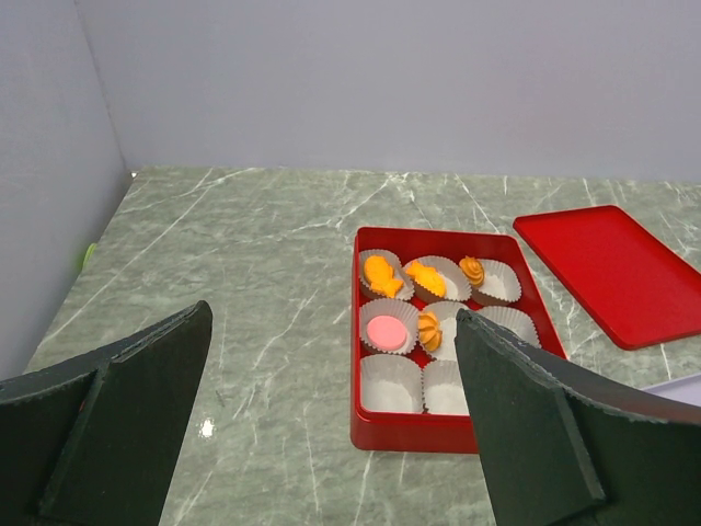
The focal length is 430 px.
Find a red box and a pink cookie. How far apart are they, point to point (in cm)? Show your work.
Red box: at (388, 432), depth ≈ 36.1 cm
Pink cookie: at (386, 329), depth ≈ 47.8 cm
Offset across the image ≈ 7.0 cm
Depth offset = 47.8 - 36.1 = 11.7 cm
Total distance = √(offset across the image² + depth offset²) = √(7.0² + 11.7²) = 13.6 cm
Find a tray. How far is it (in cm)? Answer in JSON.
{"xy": [639, 289], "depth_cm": 56.1}
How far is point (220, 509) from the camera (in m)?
0.342
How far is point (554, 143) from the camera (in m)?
0.728
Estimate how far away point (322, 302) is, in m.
0.511
